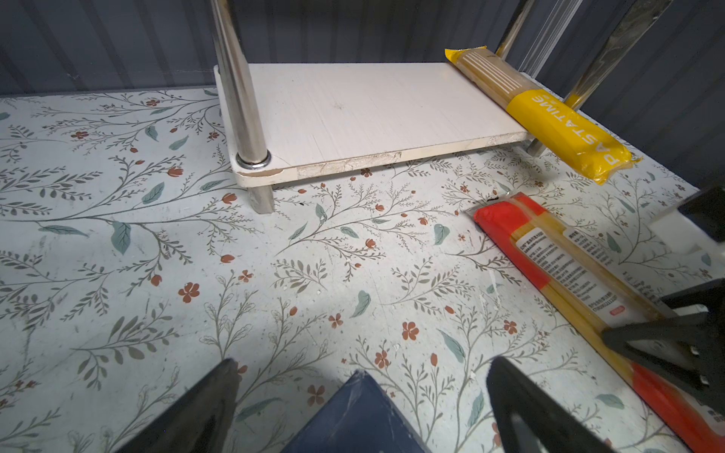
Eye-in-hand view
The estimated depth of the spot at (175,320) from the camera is 207 mm.
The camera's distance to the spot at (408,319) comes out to 239 mm.
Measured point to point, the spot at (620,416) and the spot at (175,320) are 386 mm apart.
